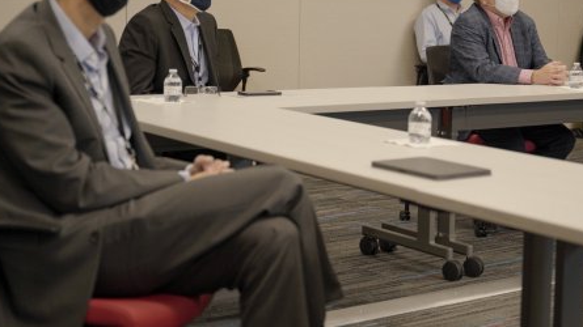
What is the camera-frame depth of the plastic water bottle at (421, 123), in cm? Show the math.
Edge pixels: (420, 102), (419, 144)
True size across the line of sight ≈ 12.0 cm
Size in the image = √((420 − 419)² + (144 − 102)²) = 42 px
Focal length ≈ 970 px
Depth = focal length × true size ÷ size in the image = 970 × 12.0 ÷ 42 = 277.1 cm
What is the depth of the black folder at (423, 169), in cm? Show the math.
Edge pixels: (371, 162), (490, 173)
True size across the line of sight ≈ 27.9 cm
Size in the image = √((490 − 371)² + (173 − 162)²) = 120 px
Depth = focal length × true size ÷ size in the image = 970 × 27.9 ÷ 120 = 225.5 cm
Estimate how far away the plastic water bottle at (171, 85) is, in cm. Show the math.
Edge pixels: (171, 68), (173, 102)
True size across the line of sight ≈ 12.9 cm
Size in the image = √((173 − 171)² + (102 − 68)²) = 34 px
Depth = focal length × true size ÷ size in the image = 970 × 12.9 ÷ 34 = 368.0 cm
